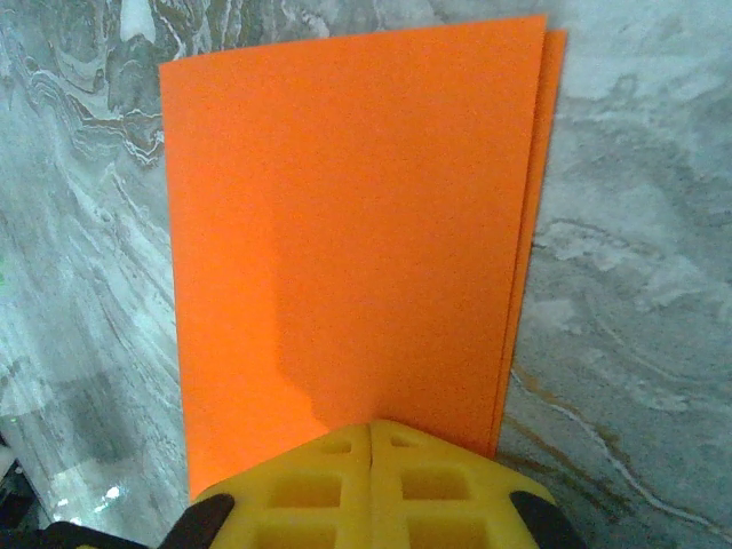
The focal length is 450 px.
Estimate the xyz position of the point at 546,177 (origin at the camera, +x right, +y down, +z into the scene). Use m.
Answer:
(0.026, -0.014, 0.065)

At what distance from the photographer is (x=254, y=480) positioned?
0.068 metres

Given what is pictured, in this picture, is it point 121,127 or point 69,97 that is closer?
point 121,127

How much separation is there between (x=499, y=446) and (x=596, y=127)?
5.3 cm

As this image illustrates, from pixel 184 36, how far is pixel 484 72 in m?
0.088

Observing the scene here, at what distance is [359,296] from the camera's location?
8.8cm

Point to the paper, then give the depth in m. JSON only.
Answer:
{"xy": [344, 228], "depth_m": 0.087}

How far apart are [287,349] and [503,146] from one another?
0.065 meters

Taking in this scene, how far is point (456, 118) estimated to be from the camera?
7.0 centimetres

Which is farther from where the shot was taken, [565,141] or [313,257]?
[313,257]

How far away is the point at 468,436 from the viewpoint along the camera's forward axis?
80mm

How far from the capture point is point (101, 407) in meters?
0.199

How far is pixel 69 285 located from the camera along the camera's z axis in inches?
7.90

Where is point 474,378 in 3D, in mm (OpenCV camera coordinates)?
(18, 18, 77)

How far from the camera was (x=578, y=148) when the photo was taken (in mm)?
62

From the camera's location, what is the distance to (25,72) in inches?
7.57

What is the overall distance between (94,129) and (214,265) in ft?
0.283

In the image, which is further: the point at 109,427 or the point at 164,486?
the point at 109,427
